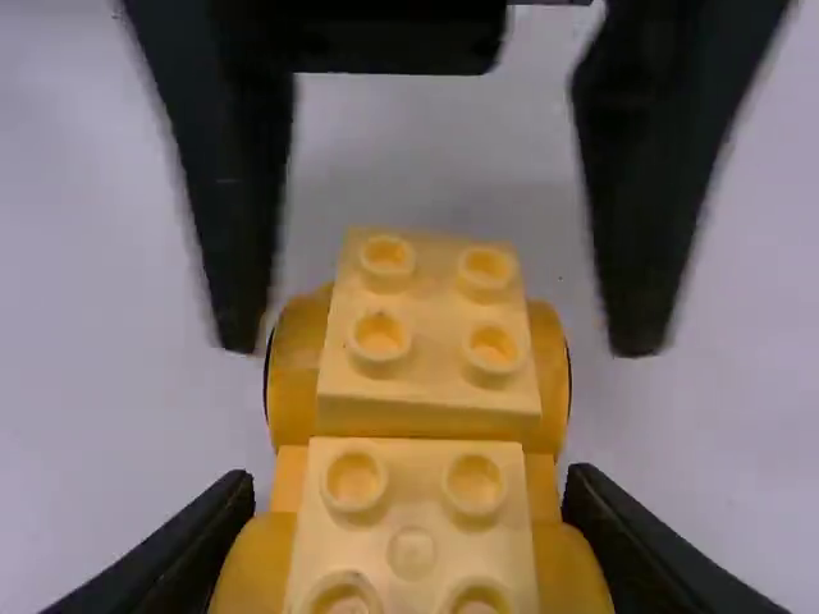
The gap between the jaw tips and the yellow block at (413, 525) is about 3.0 cm.
